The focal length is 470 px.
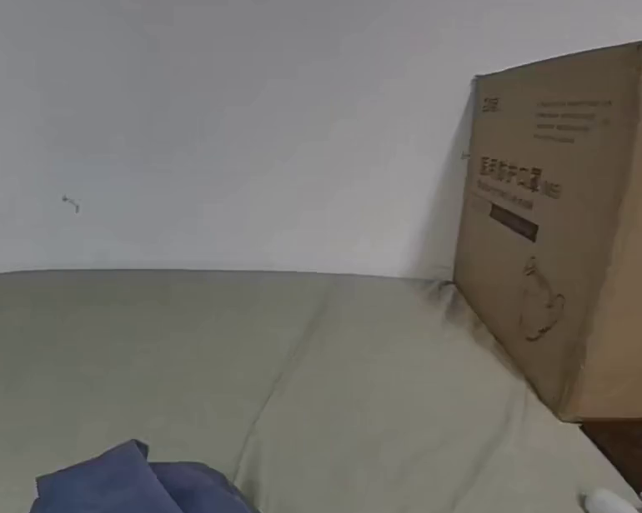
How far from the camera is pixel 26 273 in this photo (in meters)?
1.047

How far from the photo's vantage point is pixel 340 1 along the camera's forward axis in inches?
37.93

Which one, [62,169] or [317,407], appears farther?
[62,169]

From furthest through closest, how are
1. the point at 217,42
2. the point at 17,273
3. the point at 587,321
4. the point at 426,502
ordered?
the point at 17,273 → the point at 217,42 → the point at 587,321 → the point at 426,502

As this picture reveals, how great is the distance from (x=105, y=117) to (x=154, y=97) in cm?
12.4

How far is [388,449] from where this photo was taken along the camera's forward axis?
47.6cm

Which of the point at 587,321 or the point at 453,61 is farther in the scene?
the point at 453,61

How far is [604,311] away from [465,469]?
0.266 m

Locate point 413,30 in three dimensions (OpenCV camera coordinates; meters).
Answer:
(0.199, -0.511, 0.984)

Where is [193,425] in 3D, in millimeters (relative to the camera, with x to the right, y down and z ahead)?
(-146, 187, 497)

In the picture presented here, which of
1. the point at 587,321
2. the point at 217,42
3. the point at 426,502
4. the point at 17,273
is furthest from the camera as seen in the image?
the point at 17,273

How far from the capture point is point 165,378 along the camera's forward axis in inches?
23.47

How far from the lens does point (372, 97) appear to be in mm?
1022

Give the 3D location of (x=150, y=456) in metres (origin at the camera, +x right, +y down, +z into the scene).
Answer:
(-0.179, 0.201, 0.438)

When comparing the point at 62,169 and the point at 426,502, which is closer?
the point at 426,502

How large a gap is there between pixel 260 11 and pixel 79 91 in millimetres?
440

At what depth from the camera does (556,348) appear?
60.0cm

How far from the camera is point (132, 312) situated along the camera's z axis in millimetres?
815

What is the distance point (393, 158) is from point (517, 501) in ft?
2.643

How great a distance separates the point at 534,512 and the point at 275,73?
3.100 feet

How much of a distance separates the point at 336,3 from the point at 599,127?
25.83 inches

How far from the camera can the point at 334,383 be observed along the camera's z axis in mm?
611

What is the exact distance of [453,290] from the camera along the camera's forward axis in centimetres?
105.9
